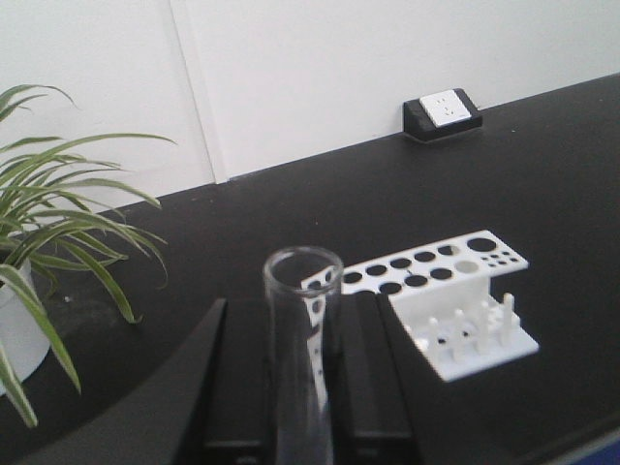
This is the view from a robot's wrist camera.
Need depth of the point at x=510, y=344 from the camera. 50.7 cm
The point at x=314, y=124 is further than the point at x=453, y=275 by how much? 54.2 cm
Okay, the point at x=432, y=143 versus the point at x=324, y=242: which one's closer to the camera? The point at x=324, y=242
Along the viewing direction, how far away is the point at x=192, y=69? 89.0 cm
I need to know: is the point at x=310, y=223 over 40 cm from the camera? (Y/N) Y
What's the as-the-crow-flies distance from the point at x=453, y=275 to the point at x=324, y=242? 28.2 cm
What is the true 3D distance from the point at x=192, y=69 to the point at x=432, y=143? 51.1 cm
